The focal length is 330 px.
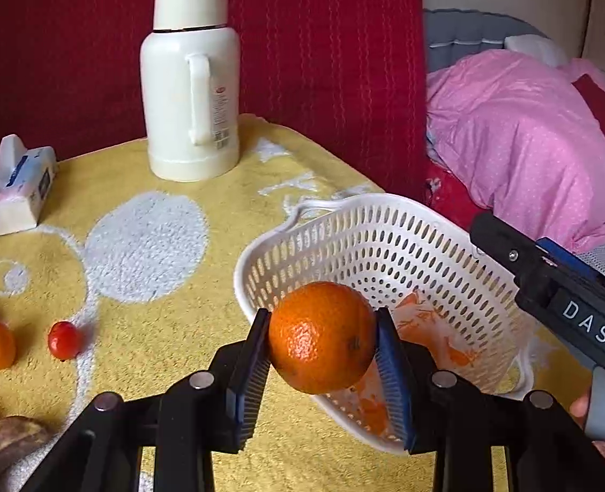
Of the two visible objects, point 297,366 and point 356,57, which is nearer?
point 297,366

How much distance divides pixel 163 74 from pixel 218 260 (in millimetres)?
214

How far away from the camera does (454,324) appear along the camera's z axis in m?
0.24

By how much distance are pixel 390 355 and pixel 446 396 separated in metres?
0.02

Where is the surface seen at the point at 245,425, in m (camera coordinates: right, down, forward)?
(-0.014, 0.044, 0.071)

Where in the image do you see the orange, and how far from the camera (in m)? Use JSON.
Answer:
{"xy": [321, 335], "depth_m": 0.095}

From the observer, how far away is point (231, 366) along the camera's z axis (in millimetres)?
88

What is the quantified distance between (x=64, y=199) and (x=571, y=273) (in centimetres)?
48.2

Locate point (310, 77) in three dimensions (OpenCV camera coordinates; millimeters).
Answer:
(19, -500, 891)

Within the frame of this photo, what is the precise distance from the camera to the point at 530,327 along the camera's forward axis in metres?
0.17

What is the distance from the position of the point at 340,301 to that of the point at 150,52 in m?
0.35

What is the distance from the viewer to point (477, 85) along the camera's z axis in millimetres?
1135

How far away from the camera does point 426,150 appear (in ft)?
4.15

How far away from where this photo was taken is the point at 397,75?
1.00 metres

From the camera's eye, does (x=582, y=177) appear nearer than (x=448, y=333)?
No

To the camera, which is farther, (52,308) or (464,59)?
(464,59)

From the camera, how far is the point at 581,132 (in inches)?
31.20

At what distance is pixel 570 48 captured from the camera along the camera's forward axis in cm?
195.0
